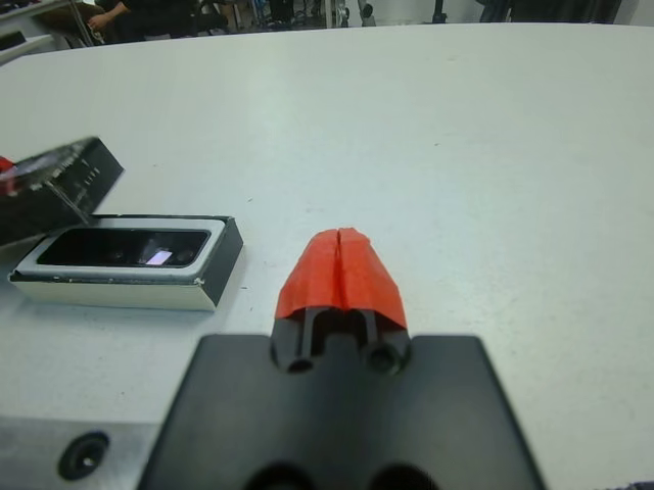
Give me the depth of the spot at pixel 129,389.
4.9 inches
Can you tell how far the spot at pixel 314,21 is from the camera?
120.4 inches
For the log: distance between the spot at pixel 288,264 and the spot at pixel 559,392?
5.1 inches
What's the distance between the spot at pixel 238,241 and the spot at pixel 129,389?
3.4 inches
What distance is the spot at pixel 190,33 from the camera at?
83.8 inches
